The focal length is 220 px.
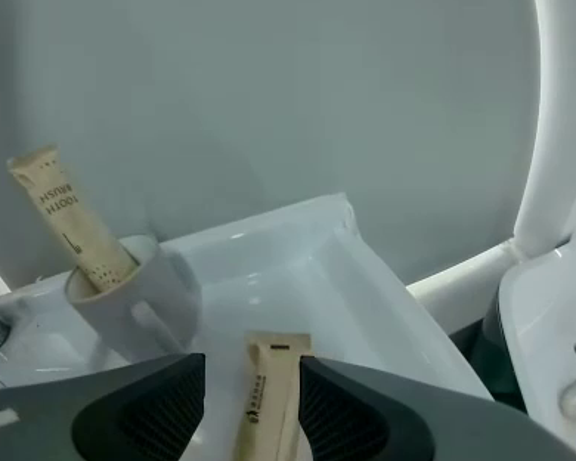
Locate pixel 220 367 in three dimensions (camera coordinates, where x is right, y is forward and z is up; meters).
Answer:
(-0.051, 0.153, -0.109)

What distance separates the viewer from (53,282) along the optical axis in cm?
17.9

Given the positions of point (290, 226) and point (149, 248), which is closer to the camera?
point (149, 248)

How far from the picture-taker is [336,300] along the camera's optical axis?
20.6 centimetres

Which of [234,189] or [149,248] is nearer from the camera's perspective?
[149,248]

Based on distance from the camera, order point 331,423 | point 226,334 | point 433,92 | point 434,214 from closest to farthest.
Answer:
point 331,423, point 226,334, point 433,92, point 434,214

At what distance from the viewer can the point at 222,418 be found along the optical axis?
122mm

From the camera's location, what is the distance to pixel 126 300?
0.124m

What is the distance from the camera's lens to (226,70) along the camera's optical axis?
0.881ft

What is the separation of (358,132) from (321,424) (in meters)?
0.392

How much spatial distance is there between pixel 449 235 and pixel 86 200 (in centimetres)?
74.0

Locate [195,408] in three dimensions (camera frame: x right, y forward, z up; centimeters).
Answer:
(-3.8, 7.3, -7.7)

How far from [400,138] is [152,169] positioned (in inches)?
16.81

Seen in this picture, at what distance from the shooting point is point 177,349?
6.02 inches

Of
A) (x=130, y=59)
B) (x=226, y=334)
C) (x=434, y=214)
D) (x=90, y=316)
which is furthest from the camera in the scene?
(x=434, y=214)

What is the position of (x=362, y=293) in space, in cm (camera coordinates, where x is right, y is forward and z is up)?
(6.7, 19.2, -5.5)

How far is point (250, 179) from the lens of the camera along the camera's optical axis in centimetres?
35.4

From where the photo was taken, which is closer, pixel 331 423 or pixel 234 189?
pixel 331 423

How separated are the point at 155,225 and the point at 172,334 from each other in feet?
0.822

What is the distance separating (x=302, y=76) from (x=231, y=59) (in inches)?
4.04

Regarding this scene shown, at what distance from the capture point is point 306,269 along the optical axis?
0.236m

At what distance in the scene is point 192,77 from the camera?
10.23 inches

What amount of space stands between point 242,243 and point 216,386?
0.441ft
